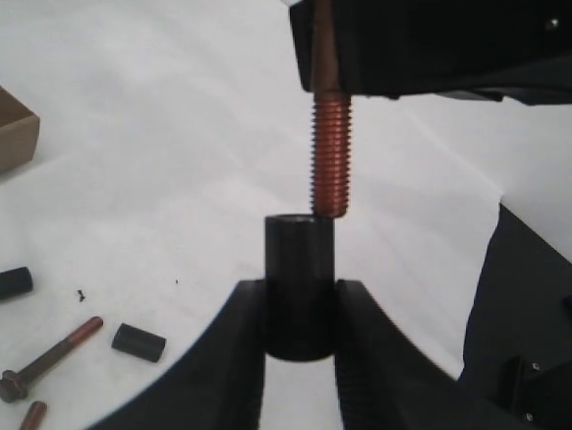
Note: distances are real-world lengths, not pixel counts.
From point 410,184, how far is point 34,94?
1.480 feet

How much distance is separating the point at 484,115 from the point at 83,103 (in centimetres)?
54.0

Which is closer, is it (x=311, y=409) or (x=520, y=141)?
(x=311, y=409)

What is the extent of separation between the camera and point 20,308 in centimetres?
33.3

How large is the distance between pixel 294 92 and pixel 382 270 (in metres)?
0.271

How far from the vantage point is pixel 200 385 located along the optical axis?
74mm

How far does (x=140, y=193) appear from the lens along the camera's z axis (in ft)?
1.416

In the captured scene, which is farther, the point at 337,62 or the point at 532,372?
the point at 532,372

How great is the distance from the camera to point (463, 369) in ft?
1.623

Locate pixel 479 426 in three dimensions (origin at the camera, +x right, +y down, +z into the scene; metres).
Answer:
(0.024, 0.026, 0.062)

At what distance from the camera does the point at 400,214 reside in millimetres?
601

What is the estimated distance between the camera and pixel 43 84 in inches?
17.79

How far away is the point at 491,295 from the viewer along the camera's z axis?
0.586 m

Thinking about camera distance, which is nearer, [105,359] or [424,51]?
[424,51]

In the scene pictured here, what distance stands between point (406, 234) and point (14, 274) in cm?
41.0

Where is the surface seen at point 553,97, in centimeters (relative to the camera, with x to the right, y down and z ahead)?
(6.4, -2.8, 11.5)

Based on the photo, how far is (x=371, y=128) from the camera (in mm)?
689
